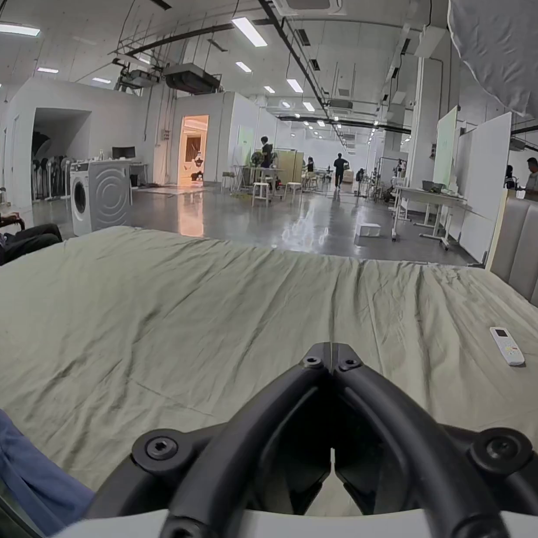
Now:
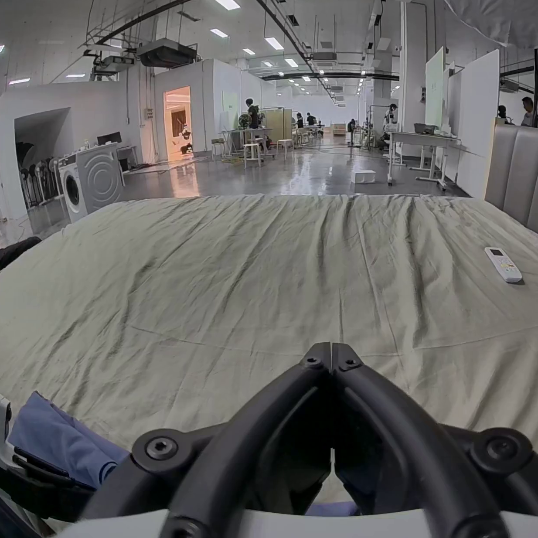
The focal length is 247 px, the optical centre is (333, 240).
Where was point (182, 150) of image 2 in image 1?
[193, 176]
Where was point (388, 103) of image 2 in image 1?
[397, 156]
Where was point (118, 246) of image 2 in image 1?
[122, 280]
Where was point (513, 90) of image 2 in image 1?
[520, 149]
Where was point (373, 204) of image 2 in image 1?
[382, 272]
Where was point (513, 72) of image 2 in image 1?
[521, 130]
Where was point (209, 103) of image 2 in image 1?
[225, 135]
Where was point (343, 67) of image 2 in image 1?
[358, 116]
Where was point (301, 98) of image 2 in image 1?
[313, 142]
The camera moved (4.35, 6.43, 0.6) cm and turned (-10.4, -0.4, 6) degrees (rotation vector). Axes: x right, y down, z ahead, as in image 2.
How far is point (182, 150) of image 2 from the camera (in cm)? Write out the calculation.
Match in image 1: (193, 176)
Lens distortion: too large to triangulate
Depth ≈ 636.2 cm
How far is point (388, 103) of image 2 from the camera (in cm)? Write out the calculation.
Match in image 1: (397, 156)
Lens distortion: too large to triangulate
Depth ≈ 646.1 cm
